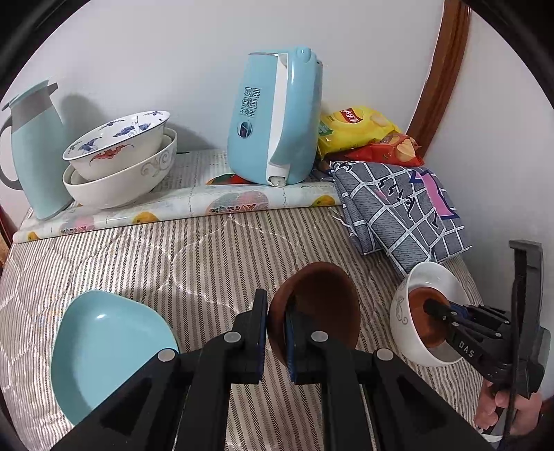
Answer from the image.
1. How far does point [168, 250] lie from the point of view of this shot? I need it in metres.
~0.231 m
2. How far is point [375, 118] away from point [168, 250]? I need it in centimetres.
~41.0 cm
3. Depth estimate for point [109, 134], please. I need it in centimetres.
~25.8 cm
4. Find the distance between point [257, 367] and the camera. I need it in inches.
~2.5 in
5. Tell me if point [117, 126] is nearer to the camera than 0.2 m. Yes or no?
no
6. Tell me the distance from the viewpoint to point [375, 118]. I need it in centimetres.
~32.2 cm
